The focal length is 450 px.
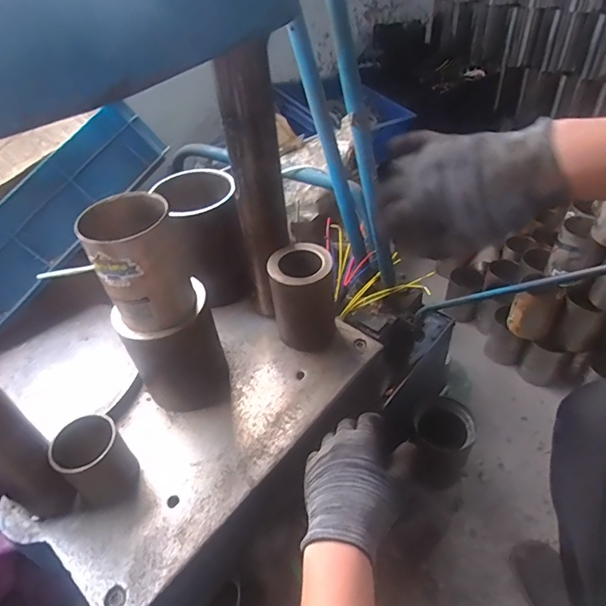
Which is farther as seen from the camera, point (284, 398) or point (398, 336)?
point (398, 336)

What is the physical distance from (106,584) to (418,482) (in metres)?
0.652

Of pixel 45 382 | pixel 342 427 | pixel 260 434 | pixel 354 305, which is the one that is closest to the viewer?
pixel 342 427

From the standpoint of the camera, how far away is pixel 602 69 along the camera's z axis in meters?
1.272

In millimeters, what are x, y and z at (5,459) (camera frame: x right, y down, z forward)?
(-294, 155, 446)

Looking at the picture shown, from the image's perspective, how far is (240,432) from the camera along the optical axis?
57.8cm

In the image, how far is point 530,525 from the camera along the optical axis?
85.9 cm

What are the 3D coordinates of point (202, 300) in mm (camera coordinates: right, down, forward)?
(-124, -3, 549)

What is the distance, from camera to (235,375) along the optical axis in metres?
0.646

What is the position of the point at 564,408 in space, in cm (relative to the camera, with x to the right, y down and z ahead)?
(32.9, 13.2, 56.2)

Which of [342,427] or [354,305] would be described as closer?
[342,427]

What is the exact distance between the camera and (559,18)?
128.5cm

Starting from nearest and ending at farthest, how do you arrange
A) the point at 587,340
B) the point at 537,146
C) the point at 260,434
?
the point at 537,146 → the point at 260,434 → the point at 587,340

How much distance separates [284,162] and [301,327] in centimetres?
45.3

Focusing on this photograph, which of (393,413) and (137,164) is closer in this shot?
(137,164)

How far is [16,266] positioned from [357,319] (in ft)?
1.830

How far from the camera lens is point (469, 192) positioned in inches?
13.62

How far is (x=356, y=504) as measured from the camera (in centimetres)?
41.9

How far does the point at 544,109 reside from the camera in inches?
54.37

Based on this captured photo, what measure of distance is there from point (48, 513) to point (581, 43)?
5.479 ft

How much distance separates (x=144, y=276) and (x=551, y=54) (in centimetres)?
147.3

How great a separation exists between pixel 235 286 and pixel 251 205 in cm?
18.3

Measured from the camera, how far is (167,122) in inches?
36.00
